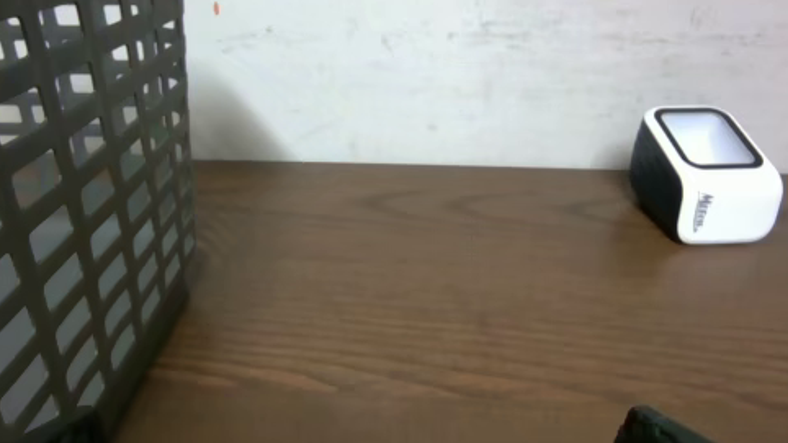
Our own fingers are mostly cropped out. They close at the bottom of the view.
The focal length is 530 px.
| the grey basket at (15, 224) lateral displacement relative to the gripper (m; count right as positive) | -0.12 |
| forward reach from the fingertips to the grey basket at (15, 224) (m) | 0.09 |
